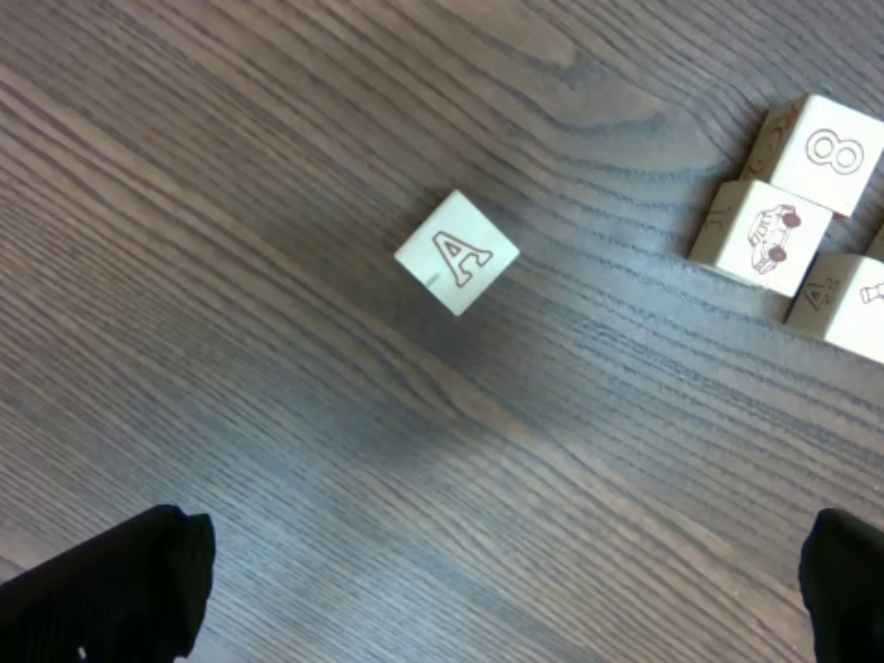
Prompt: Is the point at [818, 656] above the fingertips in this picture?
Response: no

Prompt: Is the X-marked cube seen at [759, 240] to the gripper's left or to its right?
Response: right

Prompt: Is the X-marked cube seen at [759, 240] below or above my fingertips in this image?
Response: above

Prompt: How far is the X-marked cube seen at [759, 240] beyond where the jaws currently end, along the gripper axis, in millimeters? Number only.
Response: 117

